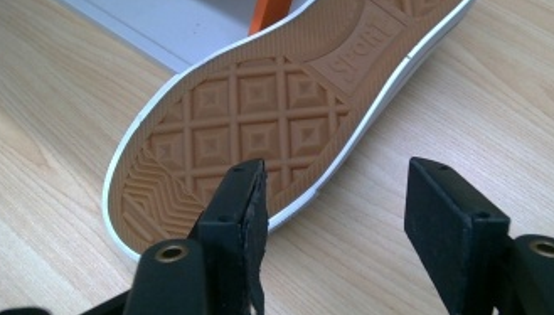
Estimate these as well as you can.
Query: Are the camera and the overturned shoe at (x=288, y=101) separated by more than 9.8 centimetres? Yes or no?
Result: Yes
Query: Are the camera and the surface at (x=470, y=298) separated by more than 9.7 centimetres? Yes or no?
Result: No
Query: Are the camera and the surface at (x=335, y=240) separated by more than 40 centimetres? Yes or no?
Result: No
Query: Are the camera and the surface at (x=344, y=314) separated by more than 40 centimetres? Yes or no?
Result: No
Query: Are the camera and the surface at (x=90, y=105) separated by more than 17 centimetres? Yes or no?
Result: Yes
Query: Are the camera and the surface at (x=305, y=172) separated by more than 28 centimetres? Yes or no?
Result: No
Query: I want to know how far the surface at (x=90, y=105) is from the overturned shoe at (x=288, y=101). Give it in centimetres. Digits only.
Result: 15.3
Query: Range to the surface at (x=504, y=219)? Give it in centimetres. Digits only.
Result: 6.7
